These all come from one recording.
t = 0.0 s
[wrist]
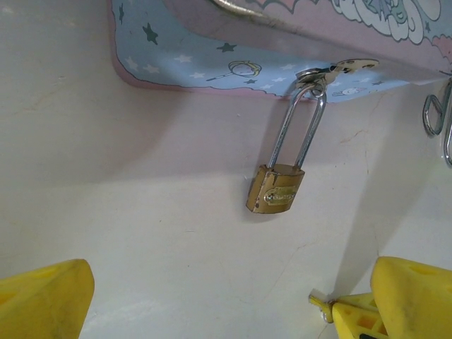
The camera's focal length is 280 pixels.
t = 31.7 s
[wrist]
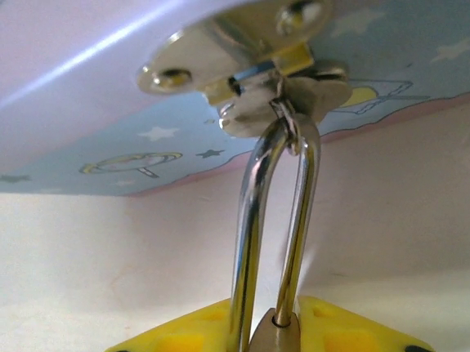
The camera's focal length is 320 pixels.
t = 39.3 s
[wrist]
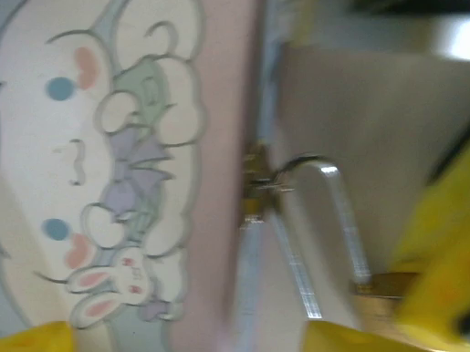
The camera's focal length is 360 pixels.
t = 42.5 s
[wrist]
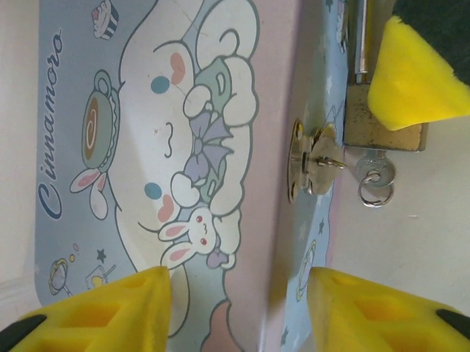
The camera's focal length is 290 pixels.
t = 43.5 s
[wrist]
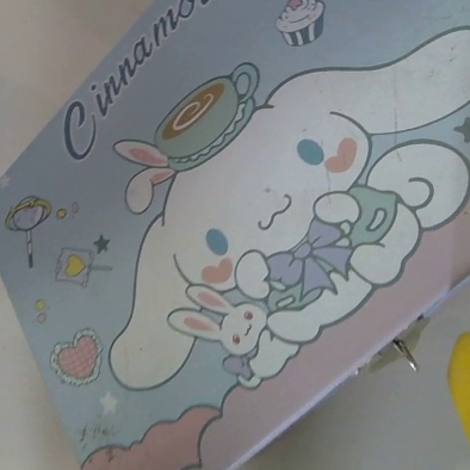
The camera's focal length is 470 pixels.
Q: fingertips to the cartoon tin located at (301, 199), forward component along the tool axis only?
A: In the pointing direction, the distance still to close between the jaws and the cartoon tin located at (301, 199) is 0.038 m.
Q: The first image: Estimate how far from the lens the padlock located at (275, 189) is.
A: Seen from the camera, the padlock located at (275, 189) lies at a depth of 0.150 m.
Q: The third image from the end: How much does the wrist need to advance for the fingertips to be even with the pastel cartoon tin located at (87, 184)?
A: The fingertips would come level with the pastel cartoon tin located at (87, 184) after a forward move of 0.011 m.
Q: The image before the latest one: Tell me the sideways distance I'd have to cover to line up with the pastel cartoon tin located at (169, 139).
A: Measured sideways from the fingers, the position of the pastel cartoon tin located at (169, 139) is 0.023 m left.
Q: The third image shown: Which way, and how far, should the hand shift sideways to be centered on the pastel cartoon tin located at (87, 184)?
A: The off-center distance of the pastel cartoon tin located at (87, 184) from the gripper centerline is 0.025 m left.
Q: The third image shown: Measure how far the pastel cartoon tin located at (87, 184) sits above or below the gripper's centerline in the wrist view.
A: In the end effector frame, the vertical misalignment between the approach axis and the pastel cartoon tin located at (87, 184) is 0.039 m up.
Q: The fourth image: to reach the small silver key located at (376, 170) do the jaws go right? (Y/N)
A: Y
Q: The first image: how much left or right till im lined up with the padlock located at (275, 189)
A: The arm's lateral step to align the jaws with the padlock located at (275, 189) is 0.025 m right.
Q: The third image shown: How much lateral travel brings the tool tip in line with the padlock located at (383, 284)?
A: The sideways correction needed to align the end effector with the padlock located at (383, 284) is 0.070 m right.
